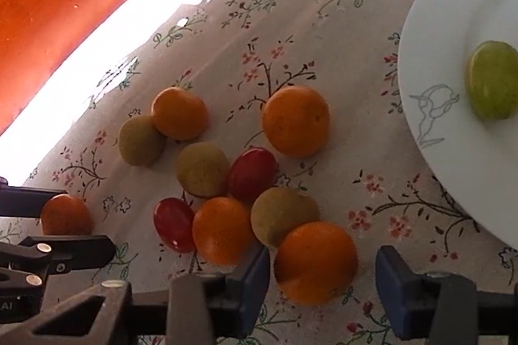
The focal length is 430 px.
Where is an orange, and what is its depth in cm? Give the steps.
Position in the image: (318, 260)
Edge pixels: (278, 284), (352, 241)
Size in the image = sqrt((352 - 278)^2 + (284 - 241)^2) = 86 px
Real size: about 3.3 cm
Depth = focal length * real size / size in the image = 430 * 3.3 / 86 = 16.5 cm
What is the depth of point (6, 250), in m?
0.15
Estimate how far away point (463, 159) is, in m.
0.17
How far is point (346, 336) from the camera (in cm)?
16.0
